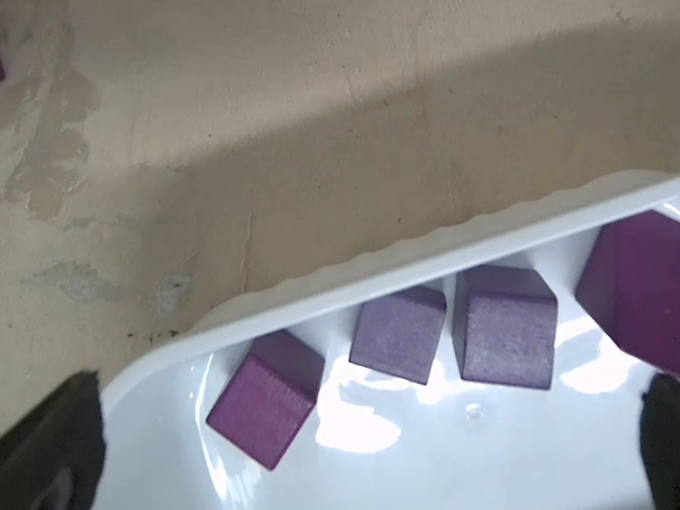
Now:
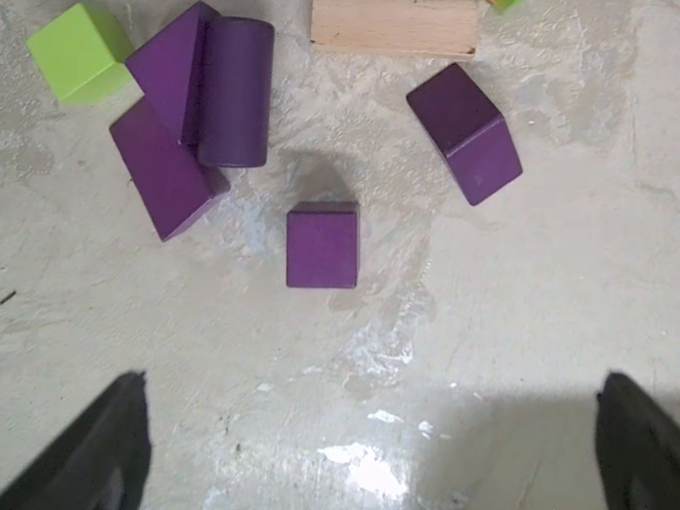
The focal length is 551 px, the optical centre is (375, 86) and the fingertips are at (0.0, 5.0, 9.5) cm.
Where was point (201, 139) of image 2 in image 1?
out of view
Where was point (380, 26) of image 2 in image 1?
out of view
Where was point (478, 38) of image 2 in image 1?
out of view
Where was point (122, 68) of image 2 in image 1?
out of view
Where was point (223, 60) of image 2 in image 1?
out of view
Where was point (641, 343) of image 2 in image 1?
[326, 52]
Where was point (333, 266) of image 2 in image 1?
out of view
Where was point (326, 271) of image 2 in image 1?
out of view
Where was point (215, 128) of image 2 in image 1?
out of view
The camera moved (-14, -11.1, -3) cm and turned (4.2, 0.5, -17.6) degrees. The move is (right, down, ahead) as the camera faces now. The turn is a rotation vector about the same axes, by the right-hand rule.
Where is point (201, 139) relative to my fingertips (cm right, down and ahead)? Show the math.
Match in image 1: out of view, so can't triangulate
Estimated depth ~ 23.1 cm
Right of the camera = (x - centre x) * depth / focal length = (201 - 375) * 23.1 / 551 = -7.3 cm
Down from the camera = (y - centre y) * depth / focal length = (139 - 86) * 23.1 / 551 = 2.2 cm
From the fingertips = (right, down, depth) - fingertips = (-7.3, 2.2, 23.1) - (0.0, 5.0, 9.5) = (-7.3, -2.8, 13.6) cm
Between the fingers? no
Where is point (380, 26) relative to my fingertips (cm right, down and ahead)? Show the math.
Match in image 1: out of view, so can't triangulate
Estimated depth ~ 24.5 cm
Right of the camera ~ 0.2 cm
Down from the camera ~ -2.5 cm
From the fingertips = (right, down, depth) - fingertips = (0.2, -2.5, 24.5) - (0.0, 5.0, 9.5) = (0.2, -7.5, 15.0) cm
Between the fingers? no
